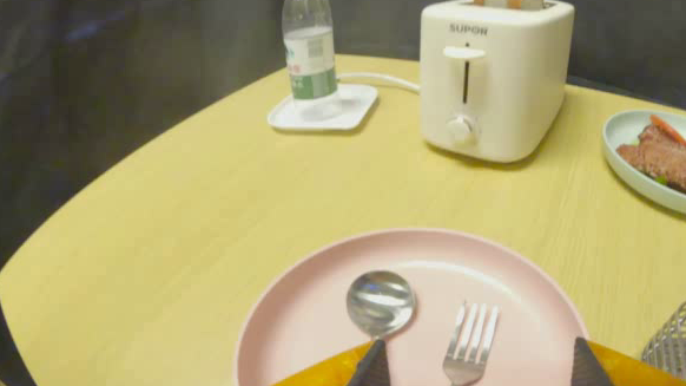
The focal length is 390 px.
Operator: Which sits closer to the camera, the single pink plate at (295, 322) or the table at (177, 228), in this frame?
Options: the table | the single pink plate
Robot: the single pink plate
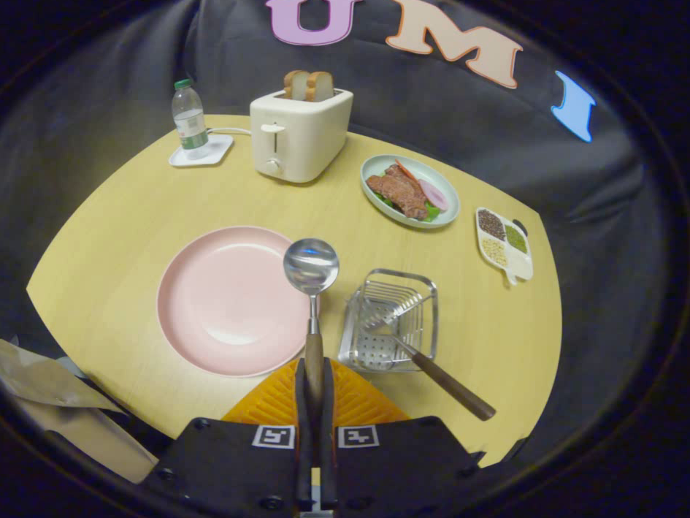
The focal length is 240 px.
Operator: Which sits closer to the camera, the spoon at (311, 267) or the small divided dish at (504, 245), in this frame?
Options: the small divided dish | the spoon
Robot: the spoon
